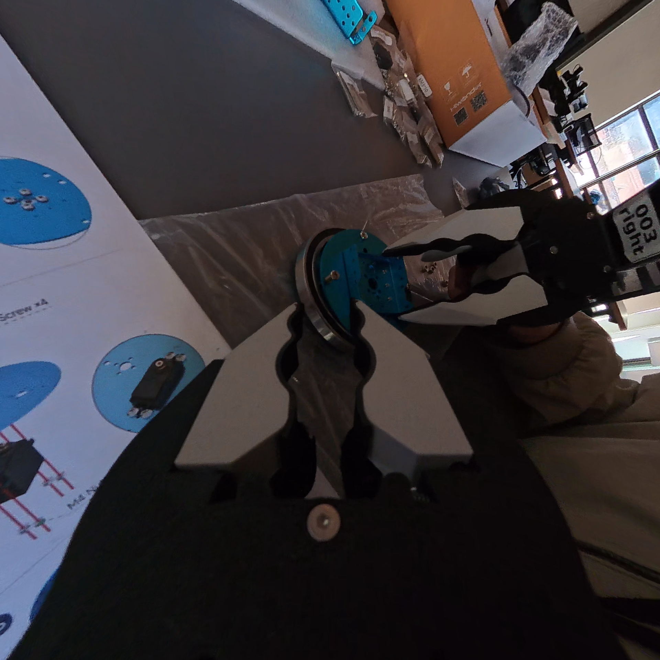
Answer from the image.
straight-line distance the orange box at [453, 64] to the disc at [335, 257] = 399 mm
farther one between the disc at [335, 257] and the orange box at [453, 64] = the orange box
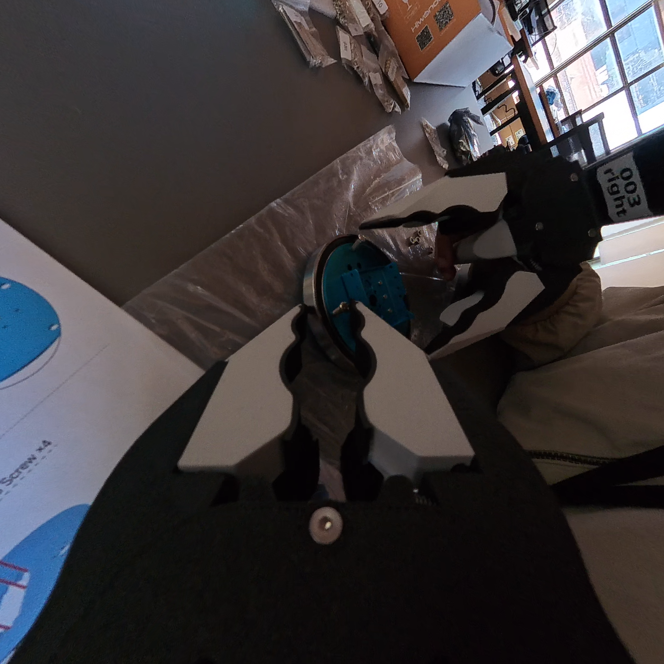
straight-line distance the surface at [651, 12] to the orange box at [424, 32] = 6499 mm
farther one between the surface at [660, 240] and the orange box at [424, 32] = the surface at [660, 240]
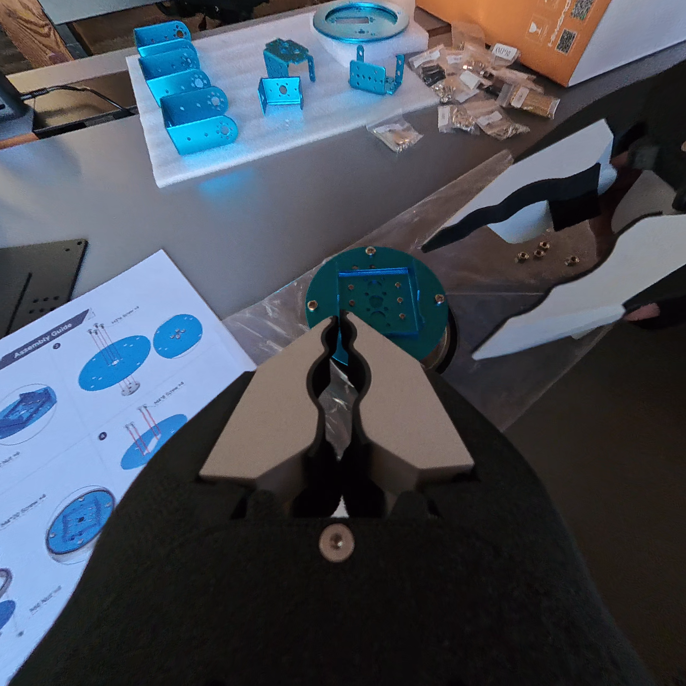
straight-line distance the square blue bracket at [378, 301] to the white foam sheet at [230, 163] = 240 mm
farther one between the orange box at [520, 33] and the surface at [517, 173] = the orange box at [520, 33]
